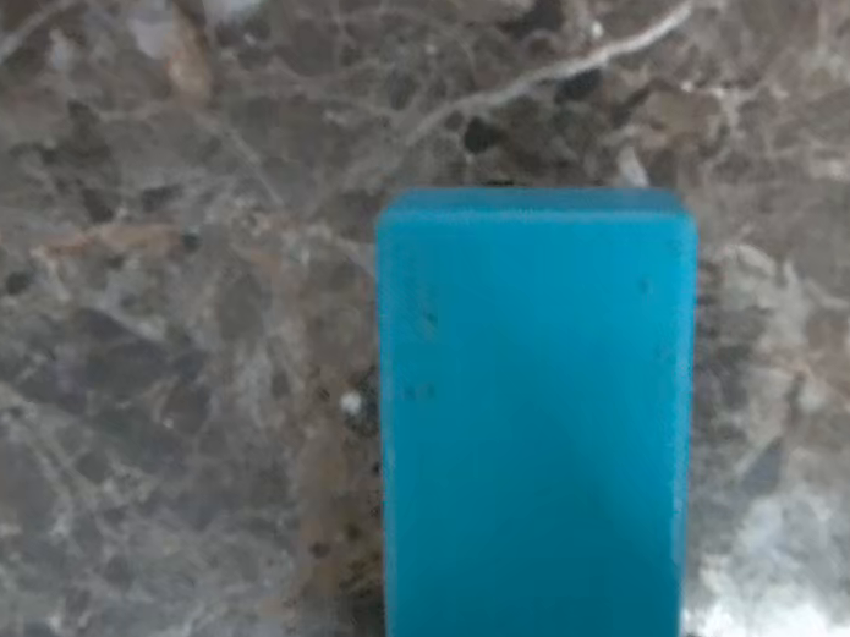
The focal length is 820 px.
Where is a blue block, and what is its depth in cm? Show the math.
Location: (538, 292)
Opposite edges: (387, 579), (679, 579)
Size in the image = 679 - 387 = 292 px
Actual size ≈ 2.8 cm
Depth = focal length * actual size / size in the image = 820 * 2.8 / 292 = 7.9 cm
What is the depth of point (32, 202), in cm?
9.6
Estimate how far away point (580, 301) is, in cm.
7.5
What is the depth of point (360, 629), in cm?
10.2
